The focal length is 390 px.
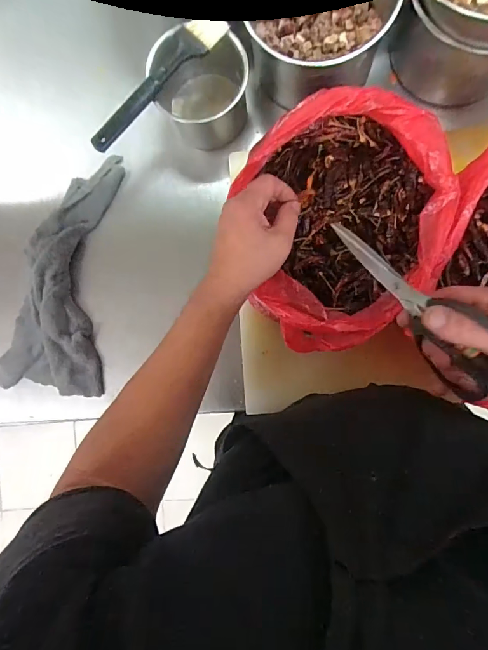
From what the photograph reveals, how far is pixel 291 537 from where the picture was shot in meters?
0.235

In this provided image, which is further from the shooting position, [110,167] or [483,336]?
[110,167]

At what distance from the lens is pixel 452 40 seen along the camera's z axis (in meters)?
0.426

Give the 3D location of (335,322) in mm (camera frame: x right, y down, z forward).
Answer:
(98, -2, 421)

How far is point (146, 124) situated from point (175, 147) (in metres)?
0.051

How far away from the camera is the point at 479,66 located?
45.9 centimetres

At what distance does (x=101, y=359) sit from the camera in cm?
55.5

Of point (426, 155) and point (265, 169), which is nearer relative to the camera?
point (426, 155)

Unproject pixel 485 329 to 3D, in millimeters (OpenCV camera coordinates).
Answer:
(169, 3, 275)

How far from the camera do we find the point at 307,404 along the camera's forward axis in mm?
408

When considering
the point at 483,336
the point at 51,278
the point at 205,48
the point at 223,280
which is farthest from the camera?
the point at 51,278

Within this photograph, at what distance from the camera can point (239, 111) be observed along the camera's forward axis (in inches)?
20.77

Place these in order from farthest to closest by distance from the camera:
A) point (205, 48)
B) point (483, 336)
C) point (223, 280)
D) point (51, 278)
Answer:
1. point (51, 278)
2. point (205, 48)
3. point (223, 280)
4. point (483, 336)

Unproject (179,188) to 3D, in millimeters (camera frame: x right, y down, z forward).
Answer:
(-91, -194, 556)

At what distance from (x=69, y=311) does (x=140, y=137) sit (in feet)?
0.866

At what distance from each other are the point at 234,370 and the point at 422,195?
309 millimetres

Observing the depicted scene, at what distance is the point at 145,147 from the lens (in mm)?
552

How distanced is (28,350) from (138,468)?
30.9cm

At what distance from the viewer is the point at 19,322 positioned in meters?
0.553

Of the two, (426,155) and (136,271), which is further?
(136,271)

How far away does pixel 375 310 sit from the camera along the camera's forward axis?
16.87 inches

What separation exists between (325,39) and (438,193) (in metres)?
0.270

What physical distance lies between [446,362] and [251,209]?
0.219 m
